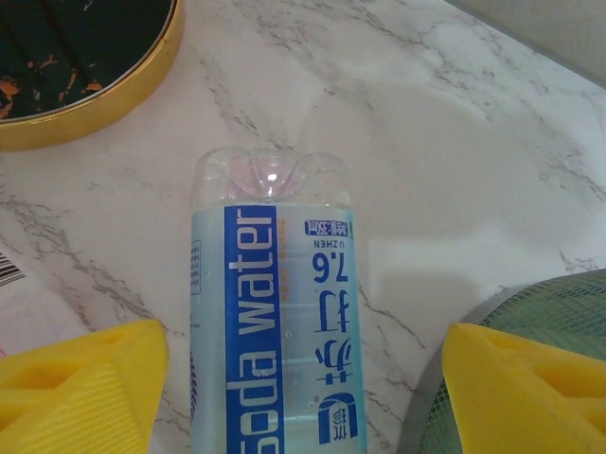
Give the distance from the end effector fingertips to the blue-labelled bottle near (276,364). 17 mm
